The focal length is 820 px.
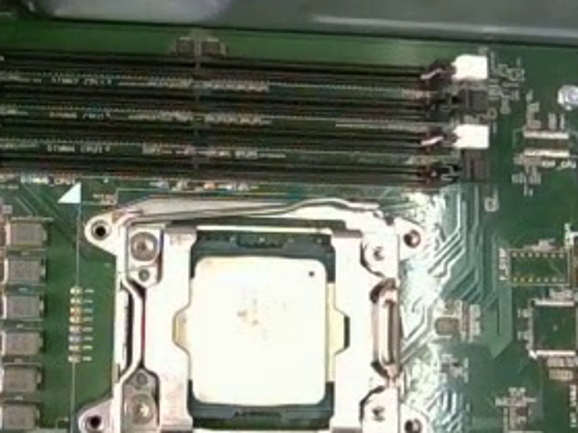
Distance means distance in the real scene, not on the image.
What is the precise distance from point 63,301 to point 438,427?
0.120 meters

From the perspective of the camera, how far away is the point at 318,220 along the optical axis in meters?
0.253

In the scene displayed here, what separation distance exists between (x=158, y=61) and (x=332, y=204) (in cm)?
6.8

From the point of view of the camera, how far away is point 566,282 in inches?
10.71

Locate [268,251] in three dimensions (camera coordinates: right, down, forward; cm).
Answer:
(-0.7, 1.0, 24.5)

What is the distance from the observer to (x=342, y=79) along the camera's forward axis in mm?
259

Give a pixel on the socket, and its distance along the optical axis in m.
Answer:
(253,328), 0.241 m

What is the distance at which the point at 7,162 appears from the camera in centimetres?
23.4

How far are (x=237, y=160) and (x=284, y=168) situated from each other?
1.5 cm

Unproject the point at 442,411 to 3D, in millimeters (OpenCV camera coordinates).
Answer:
(46, 59, 260)

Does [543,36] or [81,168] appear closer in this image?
[81,168]

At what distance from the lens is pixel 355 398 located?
247 millimetres

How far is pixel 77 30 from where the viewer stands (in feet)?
0.804

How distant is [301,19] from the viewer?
25.3 cm

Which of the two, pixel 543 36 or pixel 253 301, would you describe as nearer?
pixel 253 301

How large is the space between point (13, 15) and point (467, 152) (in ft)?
0.468

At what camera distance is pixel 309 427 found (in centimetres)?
24.5
